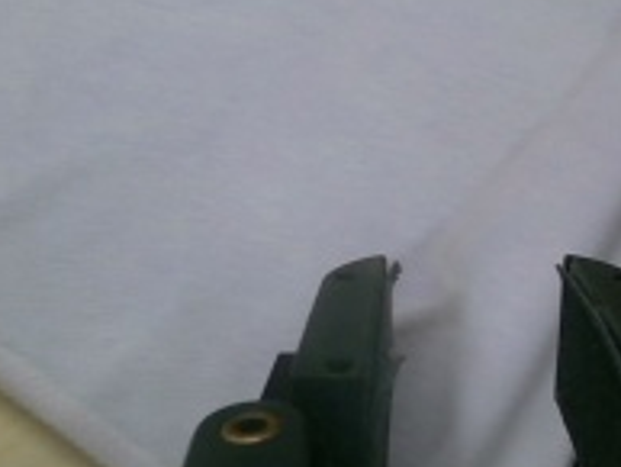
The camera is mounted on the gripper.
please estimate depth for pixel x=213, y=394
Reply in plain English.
The depth is 17.5 cm.
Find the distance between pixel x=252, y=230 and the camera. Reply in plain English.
Looks like 20.9 cm.
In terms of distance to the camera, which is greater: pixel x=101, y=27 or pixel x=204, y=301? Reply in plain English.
Pixel x=101, y=27 is the more distant one.
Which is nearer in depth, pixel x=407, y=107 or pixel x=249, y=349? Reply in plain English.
pixel x=249, y=349
